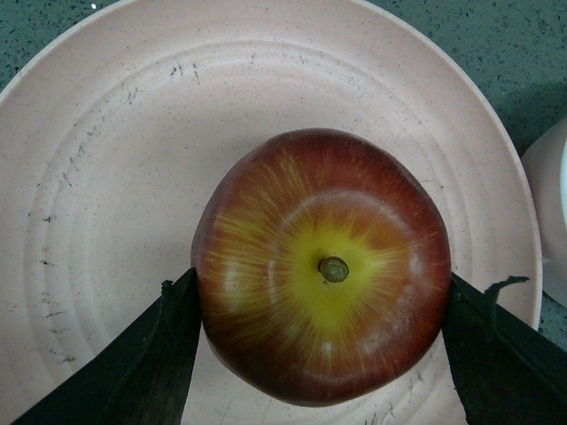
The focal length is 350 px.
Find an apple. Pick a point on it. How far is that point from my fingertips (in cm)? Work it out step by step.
Where the fingertips would meet: at (318, 281), depth ≈ 10.2 cm
Apple: at (322, 258), depth ≈ 8.7 cm
Forward = object depth − fingertip depth = 8.7 − 10.2 = -1.5 cm
Right of the fingertips ≈ -0.1 cm
Down from the fingertips ≈ -0.8 cm
Total distance = √(forward² + right² + down²) = √((-1.5)² + (-0.1)² + (-0.8)²) = 1.7 cm
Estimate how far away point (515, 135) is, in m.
0.185
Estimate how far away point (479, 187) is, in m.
0.157
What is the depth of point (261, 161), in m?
0.092
